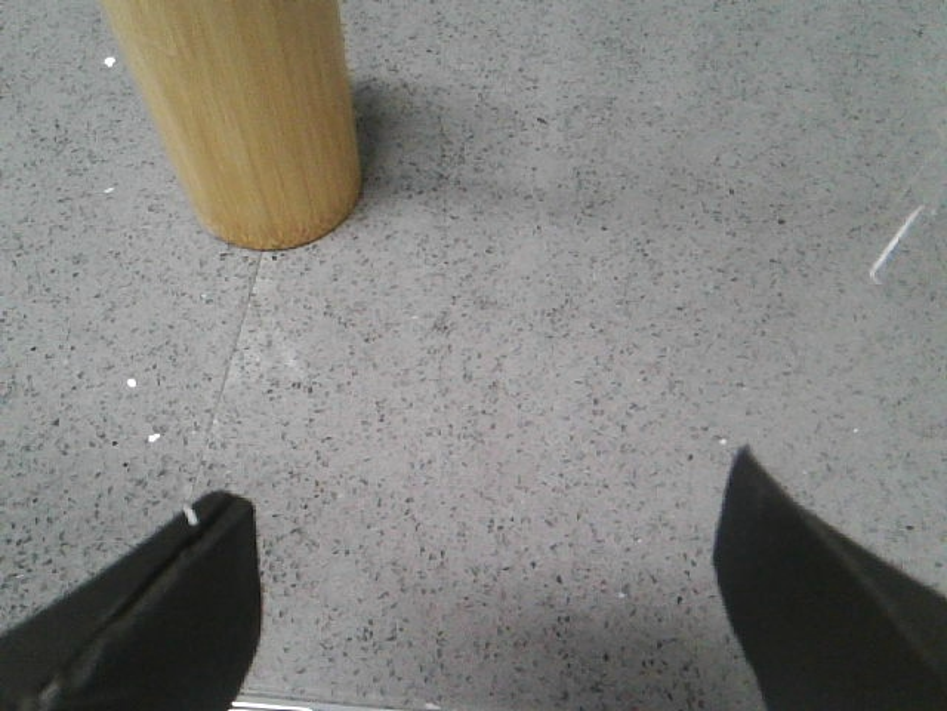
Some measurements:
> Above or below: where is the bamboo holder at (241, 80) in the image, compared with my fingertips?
above
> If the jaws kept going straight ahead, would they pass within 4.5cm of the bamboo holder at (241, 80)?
no
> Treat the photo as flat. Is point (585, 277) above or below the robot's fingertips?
above
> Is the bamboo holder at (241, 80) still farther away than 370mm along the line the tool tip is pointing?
no
